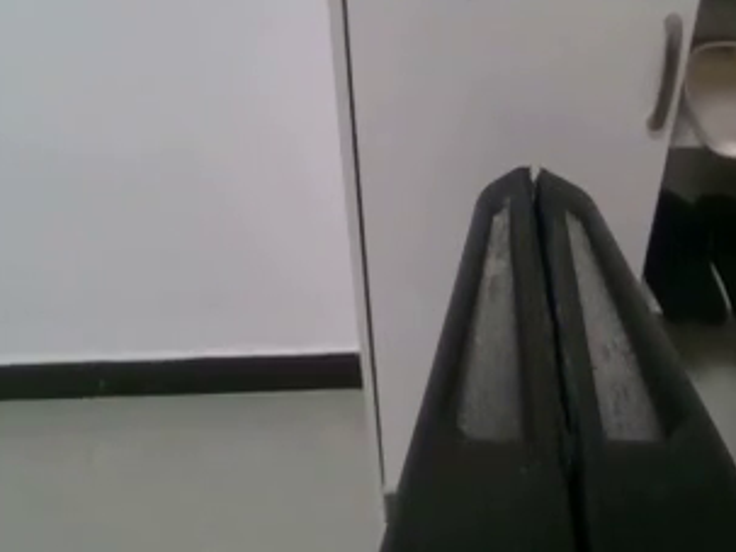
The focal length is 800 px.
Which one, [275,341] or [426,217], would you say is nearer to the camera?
[426,217]

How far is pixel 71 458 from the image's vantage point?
1.14 m

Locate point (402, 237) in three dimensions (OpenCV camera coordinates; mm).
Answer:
(28, -31, 634)

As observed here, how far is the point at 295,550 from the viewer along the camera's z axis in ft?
3.37

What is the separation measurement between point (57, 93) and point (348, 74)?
0.47 m

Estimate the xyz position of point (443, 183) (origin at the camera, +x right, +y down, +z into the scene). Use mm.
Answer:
(58, -70, 600)

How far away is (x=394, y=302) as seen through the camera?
685mm

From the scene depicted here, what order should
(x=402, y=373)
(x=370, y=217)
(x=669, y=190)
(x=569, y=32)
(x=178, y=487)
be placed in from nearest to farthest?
1. (x=569, y=32)
2. (x=370, y=217)
3. (x=402, y=373)
4. (x=669, y=190)
5. (x=178, y=487)

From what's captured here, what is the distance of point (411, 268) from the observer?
658 mm

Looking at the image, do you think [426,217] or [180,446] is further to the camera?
[180,446]

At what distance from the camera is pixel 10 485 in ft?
3.68

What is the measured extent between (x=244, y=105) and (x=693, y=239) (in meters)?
0.51

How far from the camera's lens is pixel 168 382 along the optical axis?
3.812 feet

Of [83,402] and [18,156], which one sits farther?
[83,402]

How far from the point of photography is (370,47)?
0.52m

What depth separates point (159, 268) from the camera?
1.04 metres

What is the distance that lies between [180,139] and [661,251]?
53.9cm

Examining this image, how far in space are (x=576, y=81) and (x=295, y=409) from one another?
2.417 ft

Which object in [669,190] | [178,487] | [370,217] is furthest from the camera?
[178,487]

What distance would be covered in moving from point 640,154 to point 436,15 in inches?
7.72

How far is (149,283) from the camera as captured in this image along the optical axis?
3.458 ft

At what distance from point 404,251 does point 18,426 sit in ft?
2.52

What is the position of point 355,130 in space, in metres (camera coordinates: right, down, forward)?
(-0.007, -0.102, 0.557)
